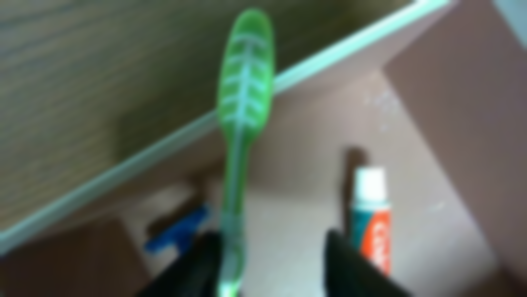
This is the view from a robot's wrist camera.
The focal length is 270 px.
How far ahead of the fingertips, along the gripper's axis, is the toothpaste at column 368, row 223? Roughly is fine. 40 mm
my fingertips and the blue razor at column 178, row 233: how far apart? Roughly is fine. 74 mm
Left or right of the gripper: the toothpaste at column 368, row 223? Right
